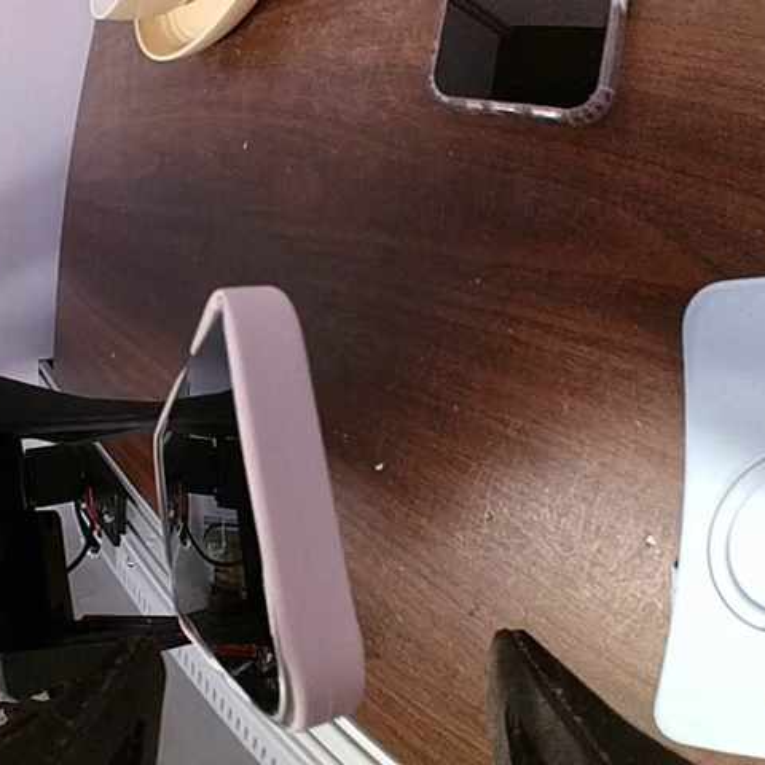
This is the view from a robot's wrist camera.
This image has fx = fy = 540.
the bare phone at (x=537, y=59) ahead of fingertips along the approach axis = 12 cm.
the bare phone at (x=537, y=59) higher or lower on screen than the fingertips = Higher.
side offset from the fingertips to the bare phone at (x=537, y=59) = 7 cm to the right.
